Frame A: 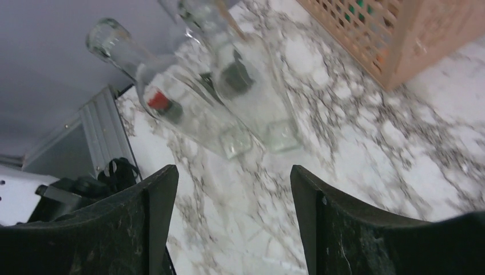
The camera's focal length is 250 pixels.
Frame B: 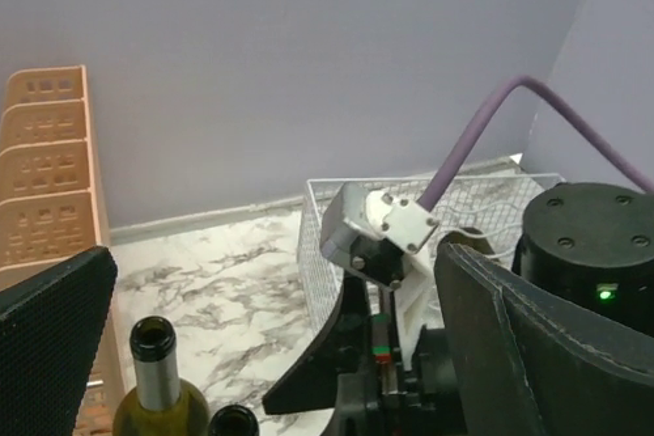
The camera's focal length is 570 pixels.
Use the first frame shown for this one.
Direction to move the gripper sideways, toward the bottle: left.
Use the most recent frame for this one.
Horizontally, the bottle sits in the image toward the left.
